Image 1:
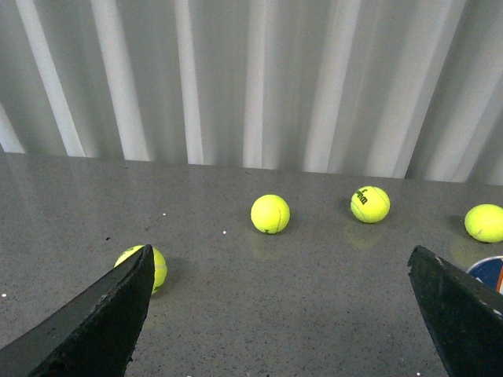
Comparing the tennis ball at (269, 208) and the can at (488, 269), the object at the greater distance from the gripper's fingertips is the tennis ball.
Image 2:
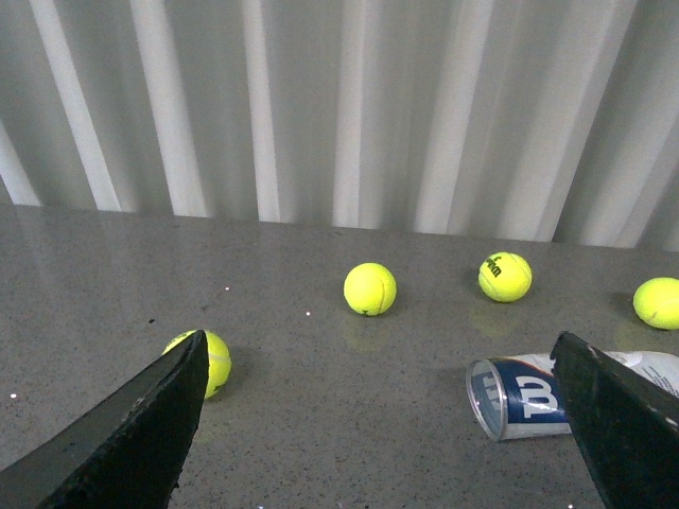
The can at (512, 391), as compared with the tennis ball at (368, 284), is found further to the right in the image.
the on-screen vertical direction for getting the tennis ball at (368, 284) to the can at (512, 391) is down
